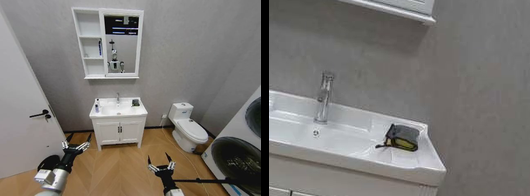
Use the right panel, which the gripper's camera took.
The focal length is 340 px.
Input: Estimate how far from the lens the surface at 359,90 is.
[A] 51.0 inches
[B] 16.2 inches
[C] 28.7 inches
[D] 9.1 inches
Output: A
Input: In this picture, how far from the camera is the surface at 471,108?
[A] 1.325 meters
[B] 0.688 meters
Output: A
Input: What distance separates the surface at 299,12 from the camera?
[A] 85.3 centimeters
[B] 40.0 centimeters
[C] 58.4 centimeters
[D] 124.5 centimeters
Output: D
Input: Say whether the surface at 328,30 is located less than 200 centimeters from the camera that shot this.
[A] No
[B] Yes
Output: B
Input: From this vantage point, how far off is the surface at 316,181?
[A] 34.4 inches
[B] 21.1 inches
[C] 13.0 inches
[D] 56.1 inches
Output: A
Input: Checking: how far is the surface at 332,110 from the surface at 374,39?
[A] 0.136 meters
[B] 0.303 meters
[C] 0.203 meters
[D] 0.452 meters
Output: B
